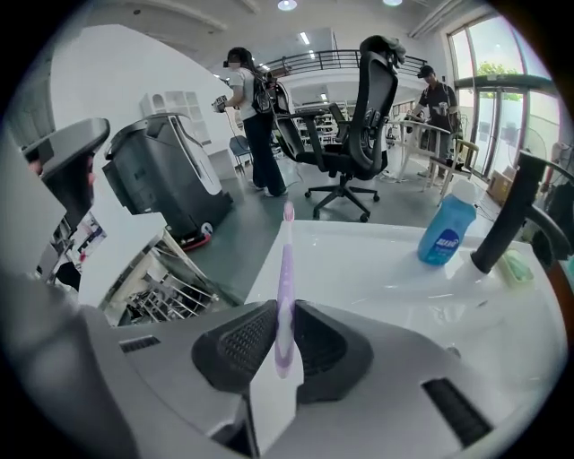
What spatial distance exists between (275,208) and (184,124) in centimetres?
111.3

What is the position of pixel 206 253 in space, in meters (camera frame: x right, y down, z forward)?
(-0.609, 0.151, 0.944)

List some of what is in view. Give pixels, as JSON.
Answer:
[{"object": "white sink counter", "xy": [377, 270]}, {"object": "green soap", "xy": [517, 265]}, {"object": "purple-and-white toothbrush", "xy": [285, 270]}]

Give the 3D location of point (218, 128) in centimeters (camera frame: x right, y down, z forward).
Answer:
(-143.3, -220.7, 225.4)

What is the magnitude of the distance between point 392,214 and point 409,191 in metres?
0.663

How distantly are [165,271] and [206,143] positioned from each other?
2.285 m

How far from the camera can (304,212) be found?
3.810 ft

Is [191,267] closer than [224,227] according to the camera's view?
Yes

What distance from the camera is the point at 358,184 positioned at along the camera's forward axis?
1397 millimetres

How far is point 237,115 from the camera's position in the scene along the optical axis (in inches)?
113.66

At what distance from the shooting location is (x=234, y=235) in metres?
1.063

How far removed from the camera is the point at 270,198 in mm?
1481

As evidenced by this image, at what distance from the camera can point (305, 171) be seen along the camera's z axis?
6.854ft

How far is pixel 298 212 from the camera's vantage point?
1.171m

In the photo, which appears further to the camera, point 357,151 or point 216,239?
point 216,239

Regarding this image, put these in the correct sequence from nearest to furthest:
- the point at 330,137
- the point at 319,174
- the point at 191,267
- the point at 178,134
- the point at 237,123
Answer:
the point at 191,267 → the point at 178,134 → the point at 319,174 → the point at 237,123 → the point at 330,137

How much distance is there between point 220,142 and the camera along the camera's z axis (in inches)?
84.82

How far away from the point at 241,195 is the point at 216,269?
116.2cm
